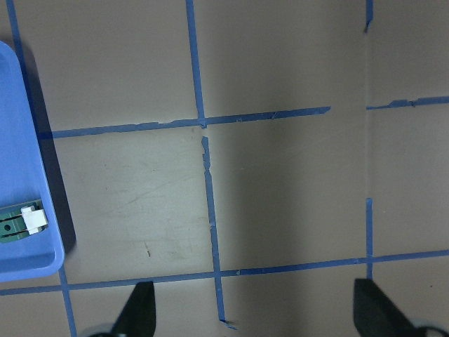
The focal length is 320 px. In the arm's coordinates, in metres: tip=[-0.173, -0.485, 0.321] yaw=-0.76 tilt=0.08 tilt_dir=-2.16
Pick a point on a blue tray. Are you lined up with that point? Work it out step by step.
Blue tray: at (18, 140)
Going straight down, the gripper lands at: (231, 168)
Offset right in the picture ≈ -0.307 m
Offset up in the picture ≈ 0.046 m
Picture right, in the arm's axes = (cos(yaw), sin(yaw)) = (cos(-0.76), sin(-0.76)) = (0.725, -0.689)
Picture up, in the arm's axes = (-sin(yaw), cos(yaw)) = (0.689, 0.725)
Move = offset right * picture right + offset up * picture up = -0.307 * (0.725, -0.689) + 0.046 * (0.689, 0.725) = (-0.191, 0.245) m
New position = tip + move = (-0.173, -0.485) + (-0.191, 0.245) = (-0.364, -0.240) m
Length of the move = sqrt((-0.191)^2 + 0.245^2) = 0.311 m
Lined up (within 0.02 m)? 0.311 >= 0.02, so no
